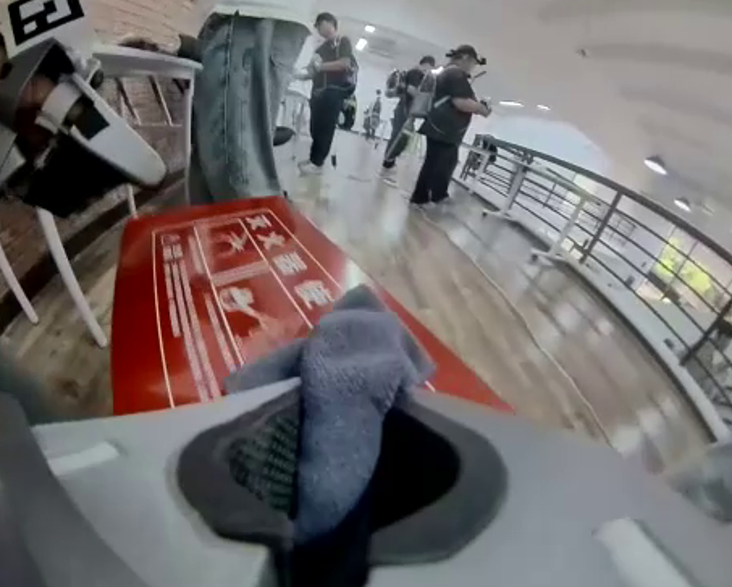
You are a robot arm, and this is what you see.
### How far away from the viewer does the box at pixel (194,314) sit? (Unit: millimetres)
136 millimetres.

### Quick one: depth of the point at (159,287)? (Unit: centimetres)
14.2 centimetres.

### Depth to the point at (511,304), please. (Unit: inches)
52.8 inches.

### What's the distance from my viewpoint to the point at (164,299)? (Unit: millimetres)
136 millimetres.

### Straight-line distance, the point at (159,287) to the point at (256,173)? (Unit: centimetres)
57.3 centimetres.

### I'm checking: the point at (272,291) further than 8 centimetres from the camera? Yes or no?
Yes.

